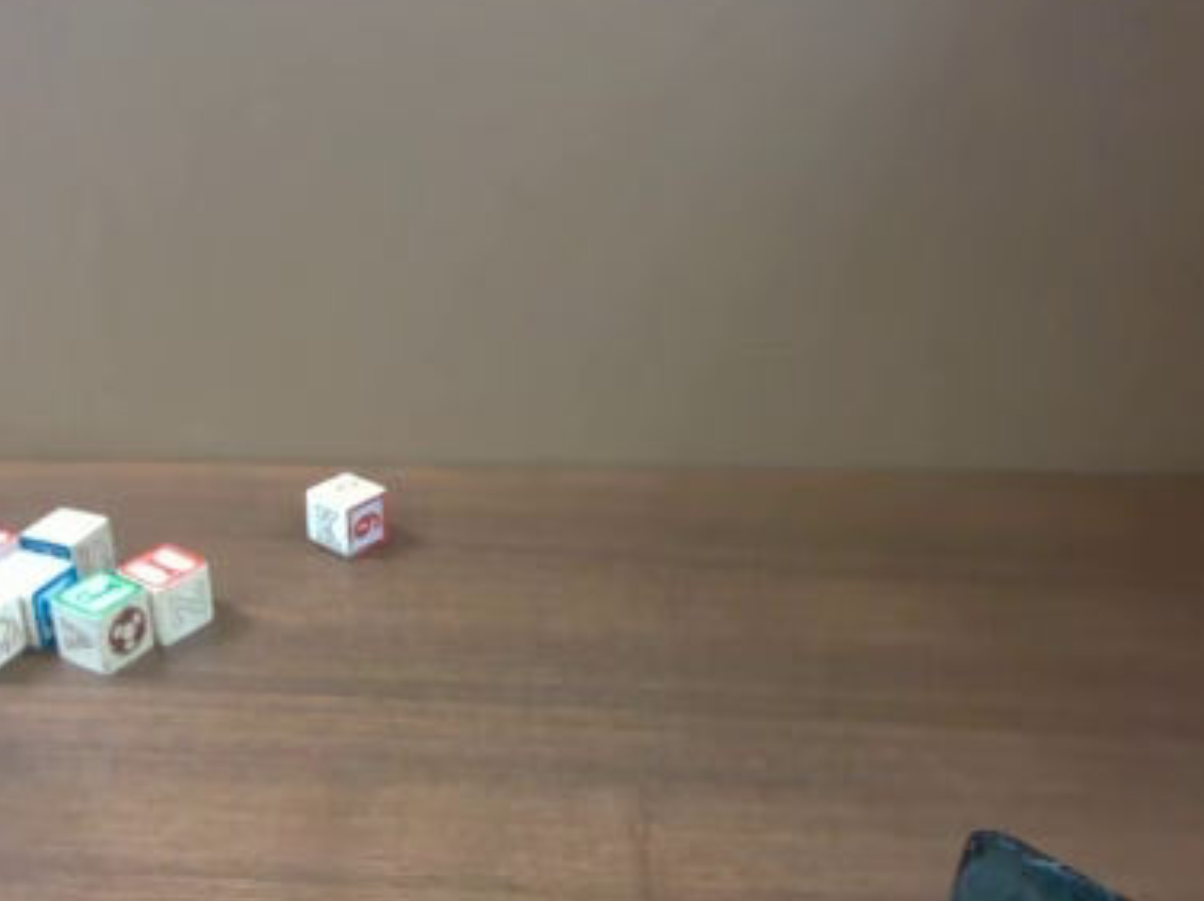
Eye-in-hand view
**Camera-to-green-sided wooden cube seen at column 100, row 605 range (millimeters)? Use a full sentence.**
The green-sided wooden cube seen at column 100, row 605 appears at a camera distance of 429 millimeters.

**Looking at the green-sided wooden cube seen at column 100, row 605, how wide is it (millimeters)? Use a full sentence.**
The estimated width of the green-sided wooden cube seen at column 100, row 605 is 36 millimeters.

